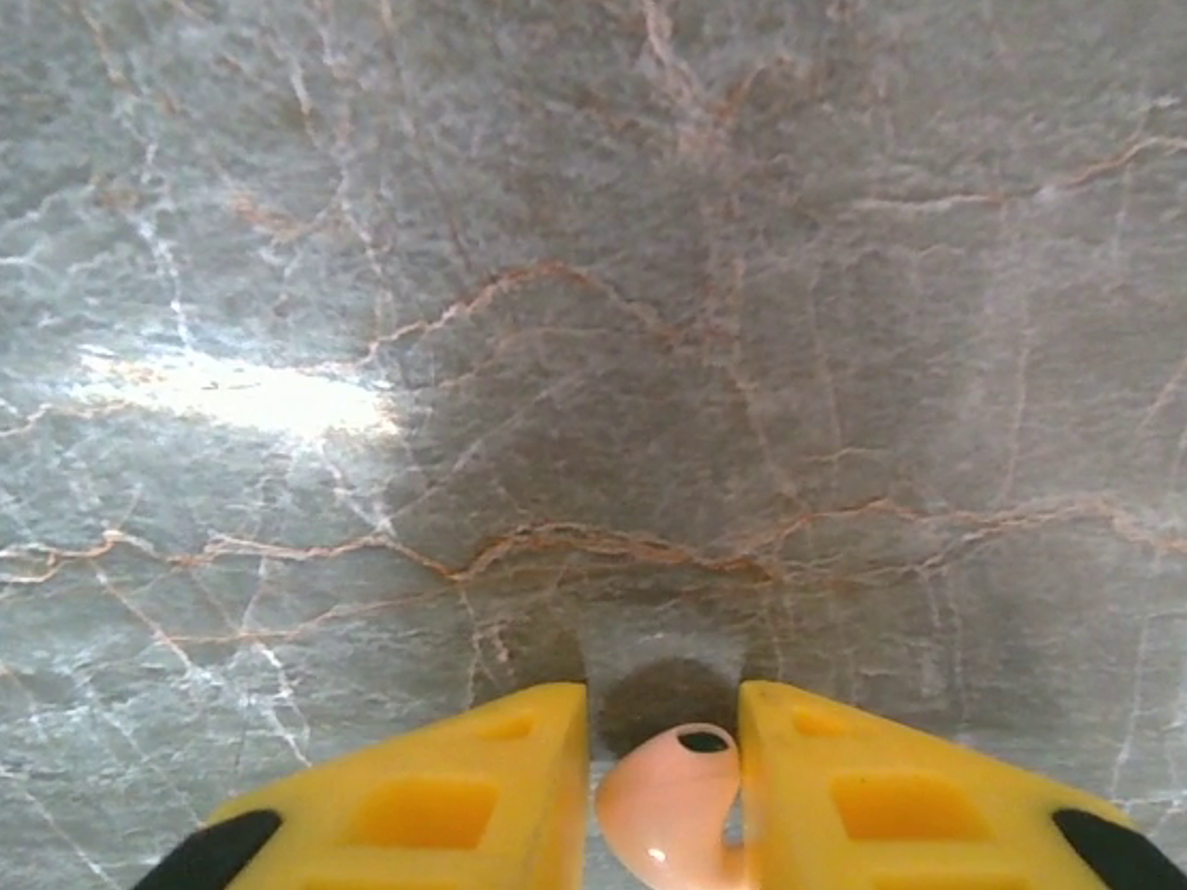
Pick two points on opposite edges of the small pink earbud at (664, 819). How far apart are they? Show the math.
Real span ≈ 1.4 cm
Edges: (600, 825), (726, 815)
Span in pixels = sqrt((726 - 600)^2 + (825 - 815)^2) = 126 px
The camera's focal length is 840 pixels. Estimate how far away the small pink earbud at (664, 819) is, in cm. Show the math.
Depth = focal length * real span / span in pixels = 840 * 1.4 / 126 = 9.3 cm
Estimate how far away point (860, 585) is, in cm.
8.4
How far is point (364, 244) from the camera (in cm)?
6.7
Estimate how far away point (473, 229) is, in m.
0.066
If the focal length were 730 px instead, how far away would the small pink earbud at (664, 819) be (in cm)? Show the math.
Depth = focal length * real span / span in pixels = 730 * 1.4 / 126 = 8.1 cm
